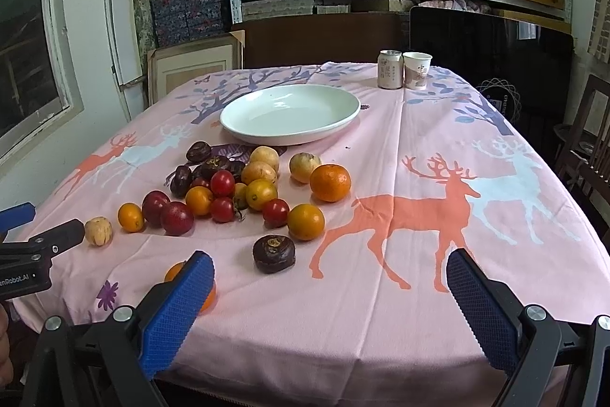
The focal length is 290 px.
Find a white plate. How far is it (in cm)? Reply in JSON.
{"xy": [290, 113], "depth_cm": 56.1}
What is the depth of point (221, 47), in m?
1.383
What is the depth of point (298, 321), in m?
0.200
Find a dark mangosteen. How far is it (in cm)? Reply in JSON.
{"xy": [274, 253], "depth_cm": 24.8}
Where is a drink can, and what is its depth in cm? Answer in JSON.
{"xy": [389, 69], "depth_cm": 66.1}
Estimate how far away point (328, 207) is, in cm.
32.9
